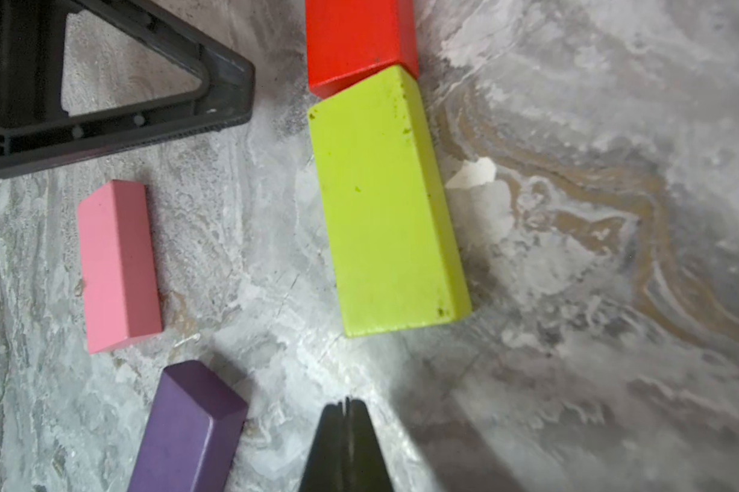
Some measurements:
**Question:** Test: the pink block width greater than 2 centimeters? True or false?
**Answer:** True.

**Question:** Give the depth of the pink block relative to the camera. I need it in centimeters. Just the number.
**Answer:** 15.4

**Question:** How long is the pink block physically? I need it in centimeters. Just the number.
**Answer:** 6.0

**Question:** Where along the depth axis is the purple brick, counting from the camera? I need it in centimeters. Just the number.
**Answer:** 12.5

